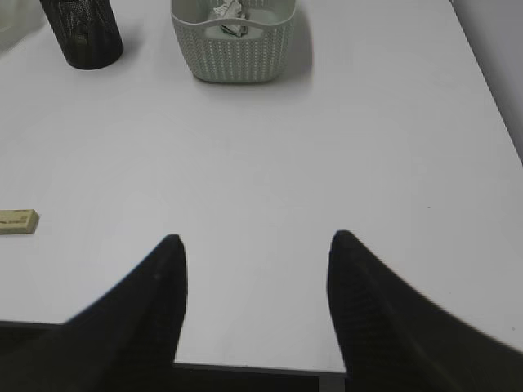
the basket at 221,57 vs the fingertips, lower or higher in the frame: higher
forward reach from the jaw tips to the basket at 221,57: 38.8 centimeters
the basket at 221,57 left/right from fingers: 3.7 centimeters left
